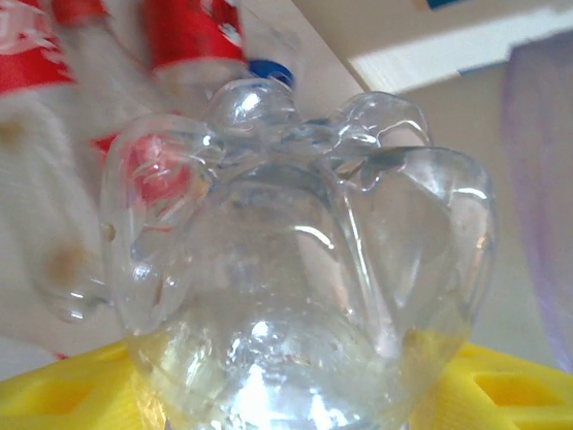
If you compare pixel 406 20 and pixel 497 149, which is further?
pixel 406 20

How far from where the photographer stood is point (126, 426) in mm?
70

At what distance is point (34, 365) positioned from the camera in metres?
0.228

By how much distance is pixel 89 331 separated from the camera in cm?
25.4

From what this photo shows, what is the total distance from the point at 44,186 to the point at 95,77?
3.18 inches

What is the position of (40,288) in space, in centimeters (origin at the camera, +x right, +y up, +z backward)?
(-14.2, -4.2, -23.2)

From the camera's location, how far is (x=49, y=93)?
18.5 centimetres

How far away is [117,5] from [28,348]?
0.231 metres

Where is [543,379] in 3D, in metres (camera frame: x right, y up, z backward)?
(0.043, -0.028, -0.069)

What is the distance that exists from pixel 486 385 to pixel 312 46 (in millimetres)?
488

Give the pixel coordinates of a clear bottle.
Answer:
(299, 266)

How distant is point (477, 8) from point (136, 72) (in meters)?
0.405

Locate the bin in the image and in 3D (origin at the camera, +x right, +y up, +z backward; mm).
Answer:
(563,215), at (142, 0, -210)

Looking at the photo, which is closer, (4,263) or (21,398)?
(21,398)

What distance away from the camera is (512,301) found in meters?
0.233

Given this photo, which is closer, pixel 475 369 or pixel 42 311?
pixel 475 369

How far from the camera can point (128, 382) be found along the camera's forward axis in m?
0.071

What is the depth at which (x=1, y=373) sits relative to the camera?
0.215 m

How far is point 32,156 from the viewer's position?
0.231m
